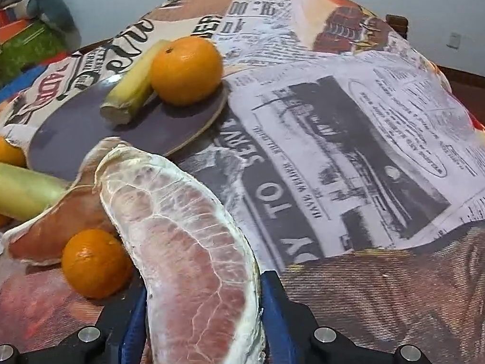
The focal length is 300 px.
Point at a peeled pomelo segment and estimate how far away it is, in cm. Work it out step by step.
Position in the image: (195, 262)
Edges: (144, 279), (249, 245)
Size in the image = √((249 - 144)² + (279 - 245)²) = 110 px
Actual size ≈ 4.2 cm
Depth = focal length · actual size / size in the image = 300 · 4.2 / 110 = 11.5 cm
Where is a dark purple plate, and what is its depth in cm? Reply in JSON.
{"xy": [163, 128], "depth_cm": 24.3}
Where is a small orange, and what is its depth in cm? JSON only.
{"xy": [187, 70], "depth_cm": 22.0}
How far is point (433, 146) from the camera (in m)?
0.189
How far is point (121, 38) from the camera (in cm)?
43.5
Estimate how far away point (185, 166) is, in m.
0.202
